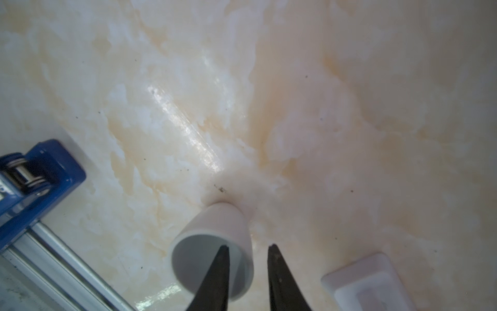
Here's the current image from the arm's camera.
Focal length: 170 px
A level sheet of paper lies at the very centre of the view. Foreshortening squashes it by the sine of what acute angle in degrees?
73
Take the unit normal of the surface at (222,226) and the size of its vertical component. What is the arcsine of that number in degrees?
10
